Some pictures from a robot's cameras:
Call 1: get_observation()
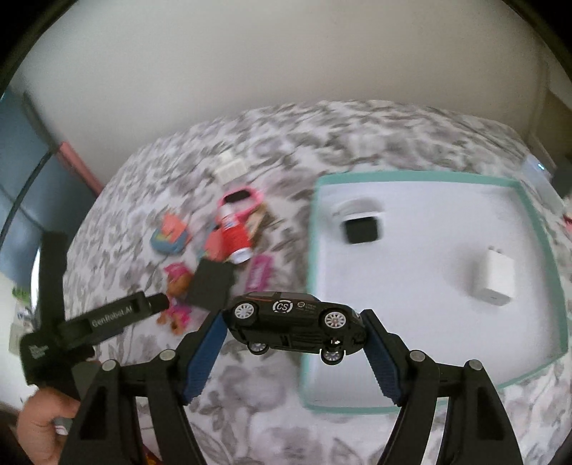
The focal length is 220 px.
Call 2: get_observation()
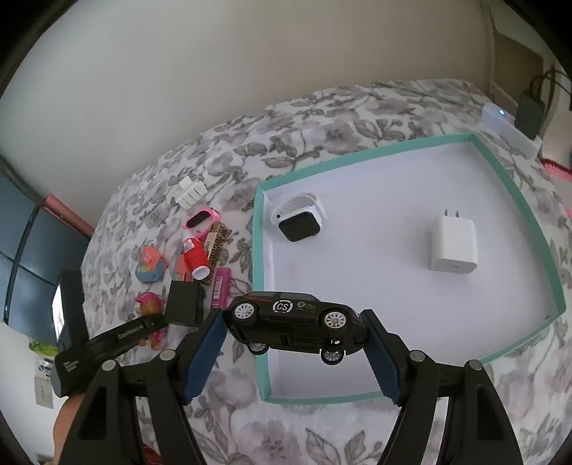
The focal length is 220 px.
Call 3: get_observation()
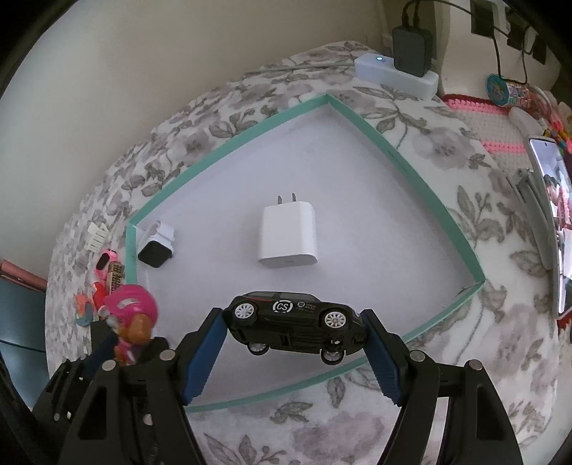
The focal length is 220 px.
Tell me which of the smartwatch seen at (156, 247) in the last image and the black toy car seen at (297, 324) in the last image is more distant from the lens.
the smartwatch

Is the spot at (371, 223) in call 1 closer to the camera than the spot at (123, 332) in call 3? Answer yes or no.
no

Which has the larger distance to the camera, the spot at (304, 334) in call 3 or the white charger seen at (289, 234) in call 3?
the white charger seen at (289, 234) in call 3

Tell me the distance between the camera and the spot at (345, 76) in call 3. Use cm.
24.0 centimetres

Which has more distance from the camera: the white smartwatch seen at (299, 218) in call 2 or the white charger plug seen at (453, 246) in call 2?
the white smartwatch

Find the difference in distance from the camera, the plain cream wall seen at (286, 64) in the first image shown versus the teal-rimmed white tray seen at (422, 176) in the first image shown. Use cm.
16.5 centimetres

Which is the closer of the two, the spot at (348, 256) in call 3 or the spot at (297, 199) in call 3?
the spot at (348, 256) in call 3

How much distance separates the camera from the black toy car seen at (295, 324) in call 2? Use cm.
9.5 centimetres

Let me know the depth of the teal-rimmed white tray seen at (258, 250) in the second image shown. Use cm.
22.1 centimetres

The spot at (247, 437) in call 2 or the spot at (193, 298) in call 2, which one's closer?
the spot at (247, 437) in call 2

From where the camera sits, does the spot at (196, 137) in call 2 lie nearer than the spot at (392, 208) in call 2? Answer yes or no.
no

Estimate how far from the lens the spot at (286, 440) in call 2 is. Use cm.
14.6 centimetres

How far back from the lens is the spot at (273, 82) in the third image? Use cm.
28.2 centimetres

